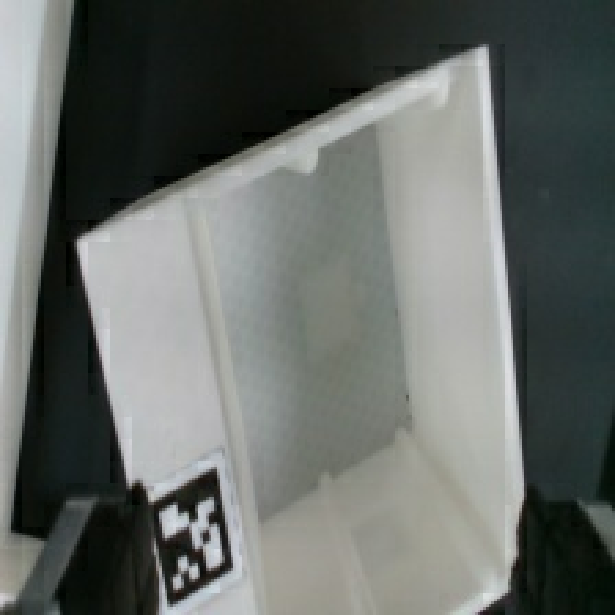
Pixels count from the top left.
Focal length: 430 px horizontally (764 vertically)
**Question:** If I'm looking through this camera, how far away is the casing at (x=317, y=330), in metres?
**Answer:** ~0.232 m

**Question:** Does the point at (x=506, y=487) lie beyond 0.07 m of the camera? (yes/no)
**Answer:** yes

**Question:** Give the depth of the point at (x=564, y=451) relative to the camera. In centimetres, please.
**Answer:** ~27.5 cm

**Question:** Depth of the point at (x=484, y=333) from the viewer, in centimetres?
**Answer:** ~15.5 cm

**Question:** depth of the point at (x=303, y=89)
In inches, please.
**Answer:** ~8.7 in

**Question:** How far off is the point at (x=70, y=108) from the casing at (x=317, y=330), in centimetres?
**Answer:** ~13.2 cm

